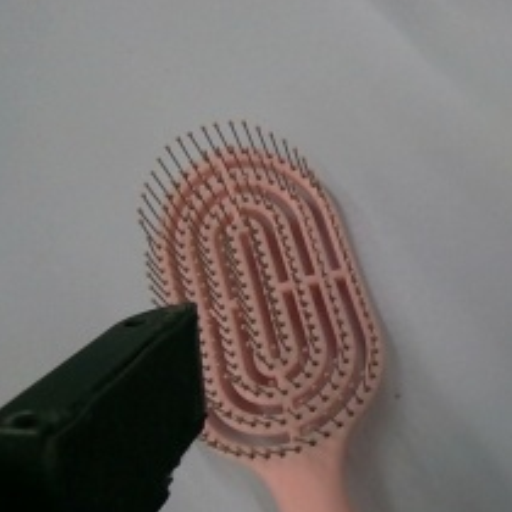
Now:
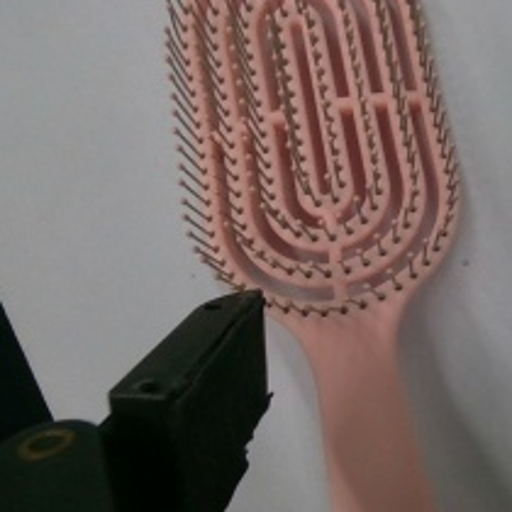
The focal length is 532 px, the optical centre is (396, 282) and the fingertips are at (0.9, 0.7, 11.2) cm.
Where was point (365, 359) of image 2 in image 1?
[318, 488]
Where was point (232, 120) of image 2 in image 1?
[200, 311]
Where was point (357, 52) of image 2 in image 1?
[291, 247]
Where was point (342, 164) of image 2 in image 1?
[287, 333]
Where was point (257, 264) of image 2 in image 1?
[226, 422]
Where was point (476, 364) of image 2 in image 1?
[417, 481]
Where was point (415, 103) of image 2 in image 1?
[340, 278]
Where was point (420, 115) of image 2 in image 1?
[345, 287]
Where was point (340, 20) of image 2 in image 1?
[276, 226]
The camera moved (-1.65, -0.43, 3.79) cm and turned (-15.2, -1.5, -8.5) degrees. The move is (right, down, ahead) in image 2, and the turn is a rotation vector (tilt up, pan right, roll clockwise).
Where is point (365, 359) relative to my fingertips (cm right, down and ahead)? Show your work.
Match in image 1: (318, 488)
Lens distortion: small
Corrected for the turn = (318, 488) rotated by (15.2, 1.5, 8.5) degrees = (319, 326)
Parallax in x = 319 - 365 = -46 px
Pixels from centre = 319 - 396 = -77 px
Depth = (focal length × move right - pixels from centre × move ahead) / parallax = (532 × (-1.65) - (-77) × 3.79) / (-46) = (-877.8 - (-291.83)) / (-46) = -585.97 / (-46) = 12.7 cm
Right of the camera = (x - centre x) × depth / focal length = (365 - 396) × 12.7 / 532 = -0.7 cm
Down from the camera = (y - centre y) × depth / focal length = (359 - 282) × 12.7 / 532 = 1.8 cm
From the fingertips = (right, down, depth) - fingertips = (-0.7, 1.8, 12.7) - (0.9, 0.7, 11.2) = (-1.6, 1.1, 1.5) cm
Between the fingers? maybe
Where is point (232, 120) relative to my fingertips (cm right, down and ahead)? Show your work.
Match in image 1: (200, 311)
Lens distortion: small
Corrected for the turn = (200, 311) rotated by (15.2, 1.5, 8.5) degrees = (219, 140)
Parallax in y = 140 - 120 = 20 px
Pixels from centre = 140 - 282 = -142 px
Depth = (focal length × move down - pixels from centre × move ahead) / parallax = (532 × (-0.43) - (-142) × 3.79) / 20 = (-228.76 - (-538.18)) / 20 = 309.42 / 20 = 15.5 cm
Right of the camera = (x - centre x) × depth / focal length = (232 - 396) × 15.5 / 532 = -4.8 cm
Down from the camera = (y - centre y) × depth / focal length = (120 - 282) × 15.5 / 532 = -4.7 cm
From the fingertips = (right, down, depth) - fingertips = (-4.8, -4.7, 15.5) - (0.9, 0.7, 11.2) = (-5.7, -5.4, 4.3) cm
Between the fingers? no
